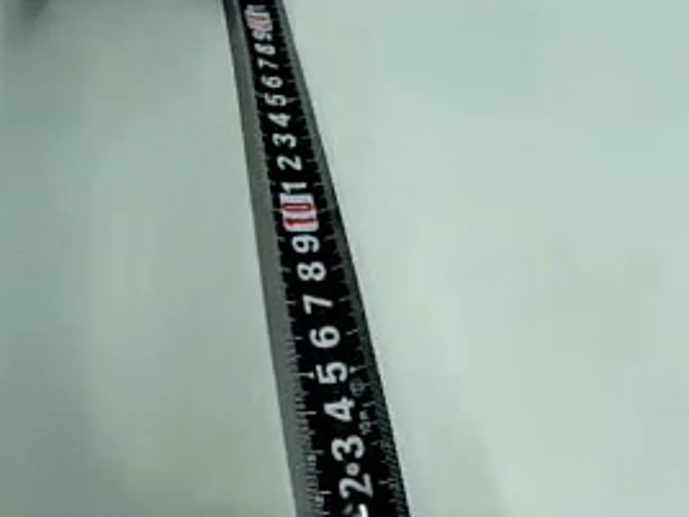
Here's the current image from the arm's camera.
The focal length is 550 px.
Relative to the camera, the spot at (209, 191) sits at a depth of 18 centimetres.
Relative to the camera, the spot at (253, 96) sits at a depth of 19 centimetres.
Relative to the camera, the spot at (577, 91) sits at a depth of 20 centimetres.
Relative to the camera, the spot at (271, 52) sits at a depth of 20 centimetres.
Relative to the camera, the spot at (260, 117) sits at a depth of 19 centimetres.
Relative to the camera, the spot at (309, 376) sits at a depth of 14 centimetres.
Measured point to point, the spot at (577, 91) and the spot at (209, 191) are 15 centimetres apart.
